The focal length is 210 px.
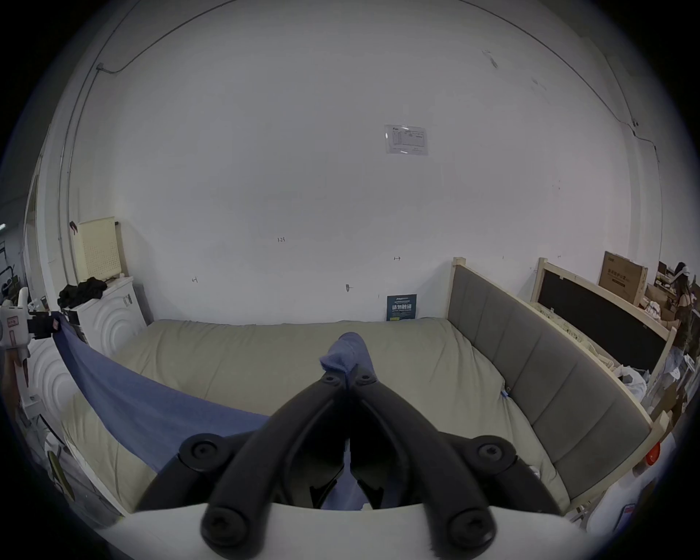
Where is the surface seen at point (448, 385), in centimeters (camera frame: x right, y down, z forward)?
(35.2, 37.8, 63.1)

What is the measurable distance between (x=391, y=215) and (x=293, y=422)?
41.87 inches

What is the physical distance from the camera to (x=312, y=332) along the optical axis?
1058 mm

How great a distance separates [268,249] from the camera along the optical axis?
1.062 m

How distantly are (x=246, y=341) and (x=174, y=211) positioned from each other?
0.947 metres

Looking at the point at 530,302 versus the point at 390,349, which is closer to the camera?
the point at 390,349

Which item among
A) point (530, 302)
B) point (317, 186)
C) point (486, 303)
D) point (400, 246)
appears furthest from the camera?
point (530, 302)

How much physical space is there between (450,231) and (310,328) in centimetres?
94.5

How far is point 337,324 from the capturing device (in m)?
1.140

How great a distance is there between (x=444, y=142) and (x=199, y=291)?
5.666 feet

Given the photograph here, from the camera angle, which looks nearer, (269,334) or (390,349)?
(390,349)

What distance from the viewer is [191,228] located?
3.265ft

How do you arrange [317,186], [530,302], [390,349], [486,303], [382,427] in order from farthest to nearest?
[530,302] > [317,186] > [390,349] > [486,303] > [382,427]

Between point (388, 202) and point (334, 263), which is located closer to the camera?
point (388, 202)

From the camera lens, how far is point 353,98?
0.807 m

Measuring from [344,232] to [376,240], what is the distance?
171 millimetres

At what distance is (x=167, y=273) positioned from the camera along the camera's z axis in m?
1.077

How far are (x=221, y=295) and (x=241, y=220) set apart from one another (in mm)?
493

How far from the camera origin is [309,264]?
1098 mm

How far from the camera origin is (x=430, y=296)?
1.177 metres

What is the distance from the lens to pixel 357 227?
1041mm

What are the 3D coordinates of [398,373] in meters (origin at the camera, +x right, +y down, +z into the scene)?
(0.185, 0.358, 0.733)

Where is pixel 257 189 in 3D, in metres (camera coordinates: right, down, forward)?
(-0.492, -0.480, 0.955)
